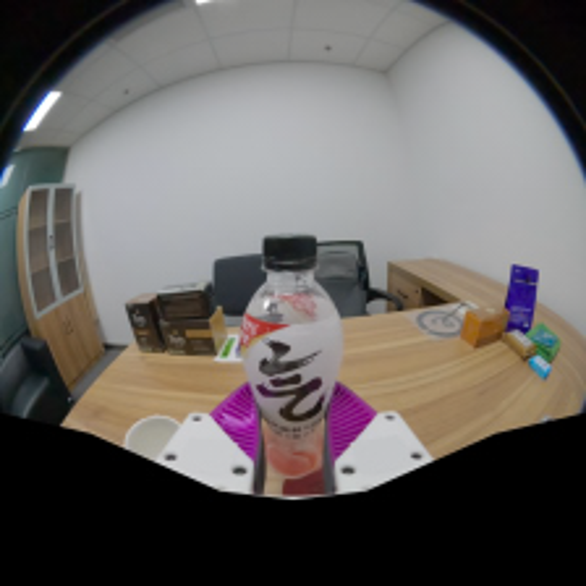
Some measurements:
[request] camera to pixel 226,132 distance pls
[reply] 1.405 m
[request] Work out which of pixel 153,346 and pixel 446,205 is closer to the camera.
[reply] Pixel 153,346
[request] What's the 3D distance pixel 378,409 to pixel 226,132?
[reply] 1.924 m
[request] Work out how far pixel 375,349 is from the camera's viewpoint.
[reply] 0.495 m
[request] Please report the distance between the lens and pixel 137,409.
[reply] 0.323 m
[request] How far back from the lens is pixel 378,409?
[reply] 0.320 m
